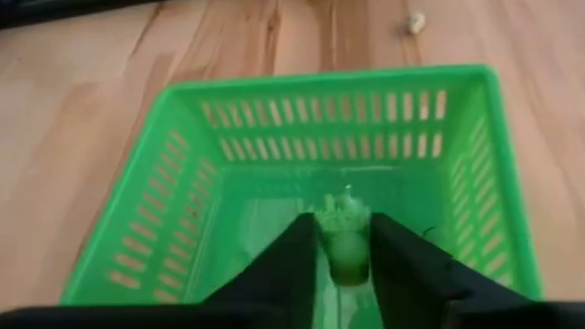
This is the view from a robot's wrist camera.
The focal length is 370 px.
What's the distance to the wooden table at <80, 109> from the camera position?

Around 28.8 centimeters.

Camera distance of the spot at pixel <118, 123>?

Around 26.7 centimeters.

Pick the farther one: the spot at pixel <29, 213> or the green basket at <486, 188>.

The spot at pixel <29, 213>.

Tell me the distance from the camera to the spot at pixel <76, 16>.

Around 38.0 centimeters.

